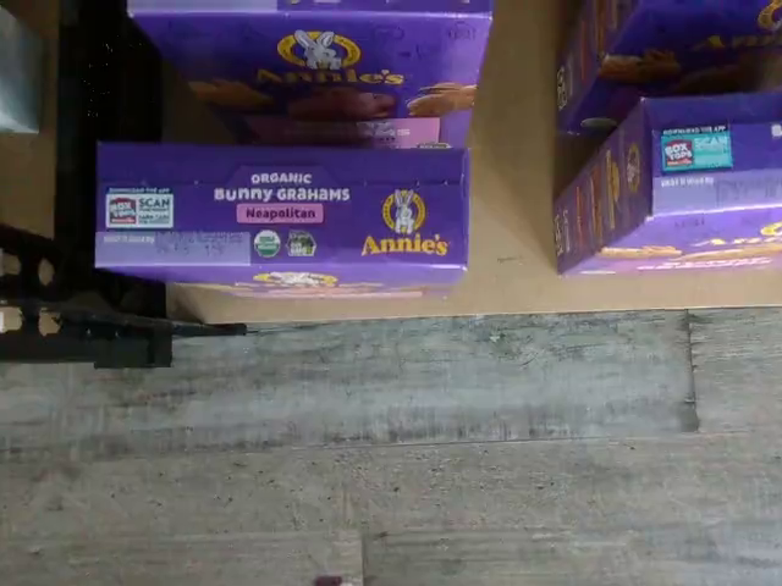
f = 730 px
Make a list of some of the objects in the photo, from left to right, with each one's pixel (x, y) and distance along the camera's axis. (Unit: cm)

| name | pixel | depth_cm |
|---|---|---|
| purple snack box | [248, 221] | 26.8 |
| purple snack box | [374, 73] | 32.5 |
| brown cardboard sheet | [519, 160] | 47.0 |
| purple snack box | [618, 53] | 34.3 |
| purple snack box | [683, 183] | 26.6 |

